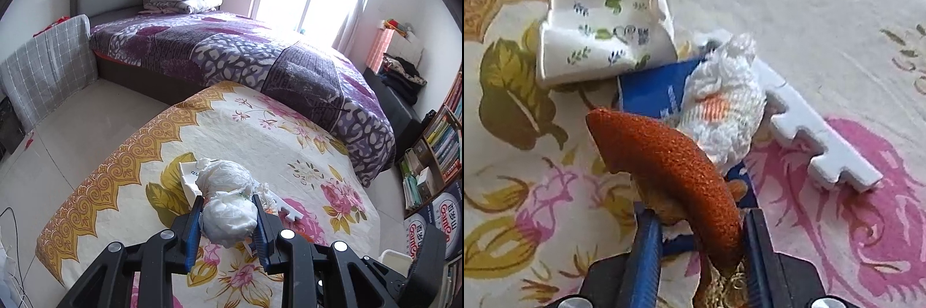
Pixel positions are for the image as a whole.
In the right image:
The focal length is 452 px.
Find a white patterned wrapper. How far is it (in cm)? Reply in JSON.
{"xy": [603, 36], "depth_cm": 26.0}
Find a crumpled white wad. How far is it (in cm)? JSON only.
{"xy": [724, 98], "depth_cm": 20.4}
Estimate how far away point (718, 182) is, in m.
0.120
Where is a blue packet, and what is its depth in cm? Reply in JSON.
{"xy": [654, 90], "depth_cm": 24.5}
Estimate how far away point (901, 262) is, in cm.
18.7
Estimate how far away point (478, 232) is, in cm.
21.2
